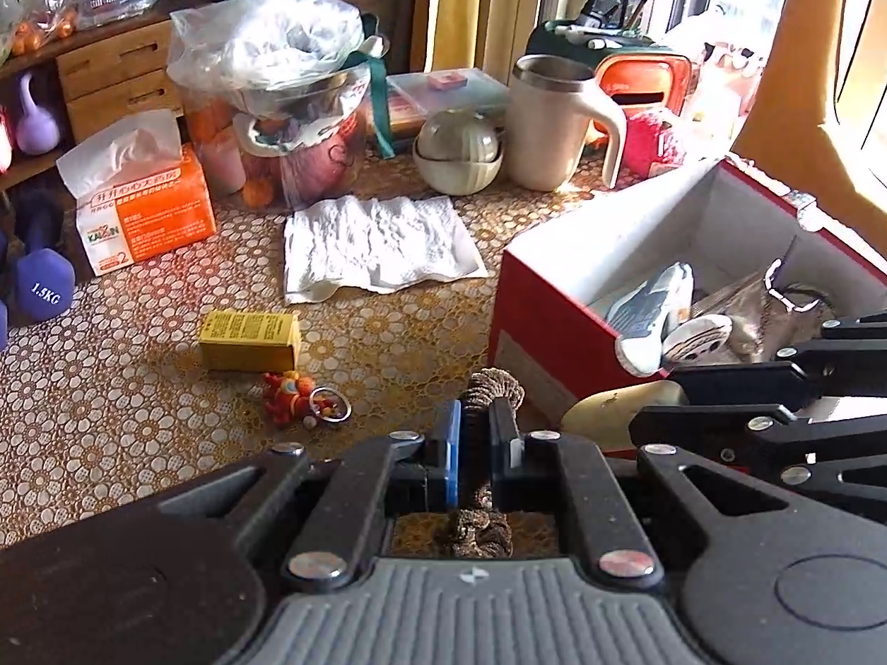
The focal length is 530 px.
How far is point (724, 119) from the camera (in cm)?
212.1
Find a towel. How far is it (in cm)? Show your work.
Pixel: (381, 247)
Edges: (285, 255), (467, 231)
Span in pixels = √((467 - 285)² + (255 - 231)²) = 184 px
Physical span ≈ 17.0 cm
Depth = focal length · physical span / span in pixels = 530 · 17.0 / 184 = 49.0 cm
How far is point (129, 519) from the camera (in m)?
0.060
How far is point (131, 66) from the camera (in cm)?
120.6
